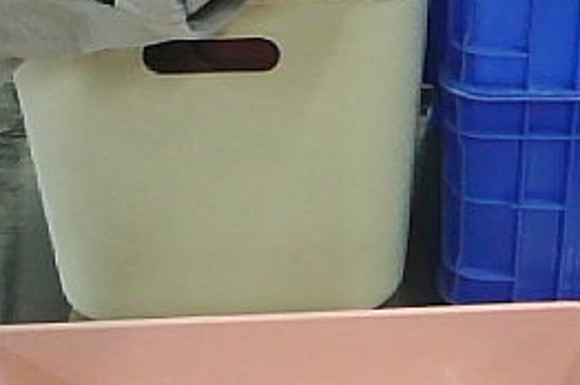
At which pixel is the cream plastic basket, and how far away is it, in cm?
(291, 189), 66.3 cm
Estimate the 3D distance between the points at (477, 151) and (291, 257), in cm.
13.4
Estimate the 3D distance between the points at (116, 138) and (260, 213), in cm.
9.8
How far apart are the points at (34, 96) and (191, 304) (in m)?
0.165
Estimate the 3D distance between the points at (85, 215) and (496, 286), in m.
0.265
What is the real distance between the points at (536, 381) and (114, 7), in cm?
28.9
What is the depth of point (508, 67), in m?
0.642
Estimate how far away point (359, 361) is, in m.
0.567
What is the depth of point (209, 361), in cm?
56.1
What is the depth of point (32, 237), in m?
0.822
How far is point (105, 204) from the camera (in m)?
0.657
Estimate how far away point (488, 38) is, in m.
0.639
